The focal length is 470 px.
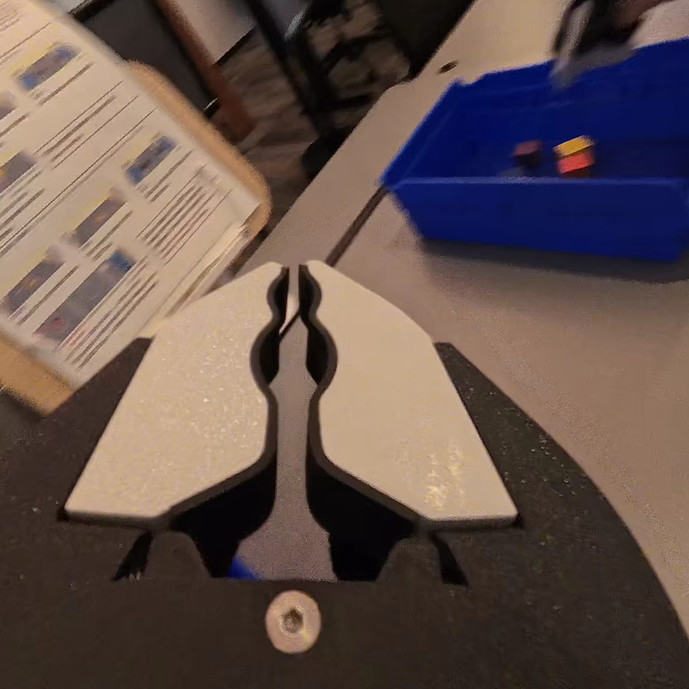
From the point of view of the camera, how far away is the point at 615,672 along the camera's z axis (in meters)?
0.057

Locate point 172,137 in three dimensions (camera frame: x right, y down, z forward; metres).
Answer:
(-0.191, -0.232, 0.474)

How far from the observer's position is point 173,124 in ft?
1.558

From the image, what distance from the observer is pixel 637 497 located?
1.150 feet

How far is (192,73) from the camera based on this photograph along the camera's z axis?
0.969 meters

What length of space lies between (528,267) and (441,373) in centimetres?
45.2

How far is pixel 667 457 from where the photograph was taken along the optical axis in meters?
0.357

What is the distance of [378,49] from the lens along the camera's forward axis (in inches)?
116.81

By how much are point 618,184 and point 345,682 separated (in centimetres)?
43.6

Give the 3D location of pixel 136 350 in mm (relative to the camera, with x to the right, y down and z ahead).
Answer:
(-42, 0, 89)

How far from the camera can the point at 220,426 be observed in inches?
3.02

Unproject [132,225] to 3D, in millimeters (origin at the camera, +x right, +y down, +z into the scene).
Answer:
(-220, -126, 448)

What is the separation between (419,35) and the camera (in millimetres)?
1181

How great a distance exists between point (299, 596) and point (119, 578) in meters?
0.023

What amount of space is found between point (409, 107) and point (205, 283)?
571mm

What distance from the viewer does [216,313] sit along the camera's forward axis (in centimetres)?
10.1
